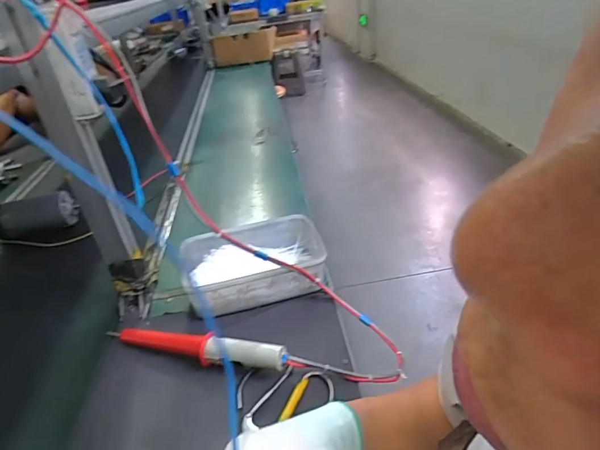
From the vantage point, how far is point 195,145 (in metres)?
1.240

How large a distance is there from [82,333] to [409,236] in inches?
67.07

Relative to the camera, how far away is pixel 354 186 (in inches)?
97.96

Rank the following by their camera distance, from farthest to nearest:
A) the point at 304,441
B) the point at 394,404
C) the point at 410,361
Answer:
the point at 410,361
the point at 394,404
the point at 304,441

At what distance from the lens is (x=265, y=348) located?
0.523m

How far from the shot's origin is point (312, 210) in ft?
7.464

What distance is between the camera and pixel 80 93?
50.6 cm

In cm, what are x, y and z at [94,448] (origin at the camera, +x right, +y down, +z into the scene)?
(-24.1, 26.2, 48.5)

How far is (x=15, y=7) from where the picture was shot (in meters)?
0.463

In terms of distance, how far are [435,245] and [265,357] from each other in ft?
5.450

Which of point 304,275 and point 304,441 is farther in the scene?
point 304,275

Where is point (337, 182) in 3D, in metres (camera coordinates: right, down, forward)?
(0.230, -0.261, 2.513)

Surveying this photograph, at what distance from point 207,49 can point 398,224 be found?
4.972 ft

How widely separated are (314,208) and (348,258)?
0.461m

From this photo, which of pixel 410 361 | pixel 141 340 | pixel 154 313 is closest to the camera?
pixel 141 340

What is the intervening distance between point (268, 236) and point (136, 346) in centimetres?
28.3

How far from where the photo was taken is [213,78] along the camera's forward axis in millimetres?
2202

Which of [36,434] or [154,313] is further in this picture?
[154,313]

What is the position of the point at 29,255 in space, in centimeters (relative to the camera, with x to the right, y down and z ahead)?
(-56.0, 6.4, 85.5)

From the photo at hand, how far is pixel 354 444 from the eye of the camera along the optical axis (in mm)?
336

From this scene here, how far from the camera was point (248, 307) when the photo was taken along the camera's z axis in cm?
63.7

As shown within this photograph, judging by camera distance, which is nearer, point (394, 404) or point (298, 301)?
point (394, 404)

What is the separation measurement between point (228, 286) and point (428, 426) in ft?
1.087
